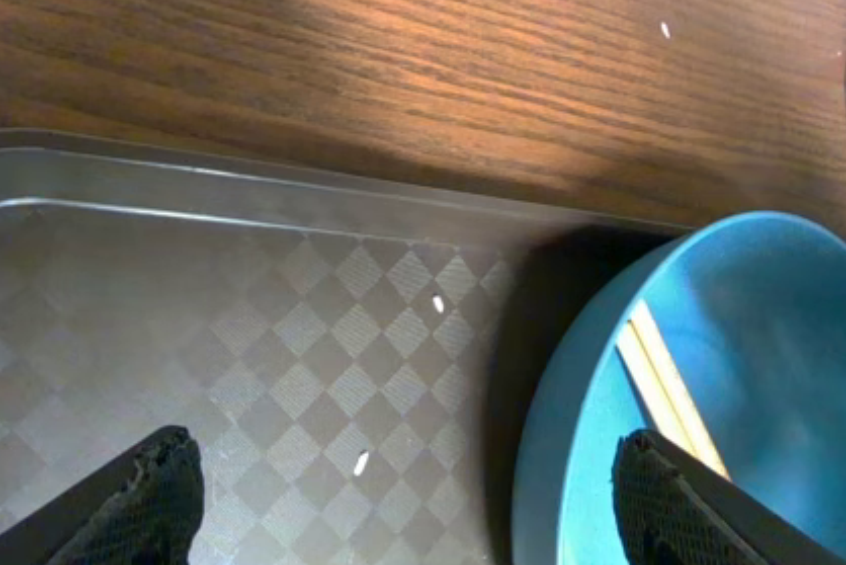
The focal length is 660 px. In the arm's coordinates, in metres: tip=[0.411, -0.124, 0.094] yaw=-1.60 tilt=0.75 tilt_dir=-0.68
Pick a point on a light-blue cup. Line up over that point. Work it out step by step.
Light-blue cup: pixel (757, 290)
Going straight down, the gripper lands at: (222, 389)
Error right in the picture ≈ 0.207 m
Error up in the picture ≈ 0.032 m
Picture right, in the arm's axes = (cos(yaw), sin(yaw)) = (cos(-1.60), sin(-1.60)) = (-0.029, -1.000)
Picture up, in the arm's axes = (-sin(yaw), cos(yaw)) = (1.000, -0.029)
Move = error right × picture right + error up × picture up = 0.207 × (-0.029, -1.000) + 0.032 × (1.000, -0.029) = (0.026, -0.208) m
Target = tip + move = (0.411, -0.124) + (0.026, -0.208) = (0.437, -0.332) m
Length of the move = √(0.026² + (-0.208)²) = 0.210 m
Lined up before the move (within 0.02 m)? 0.210 ≥ 0.02, so no
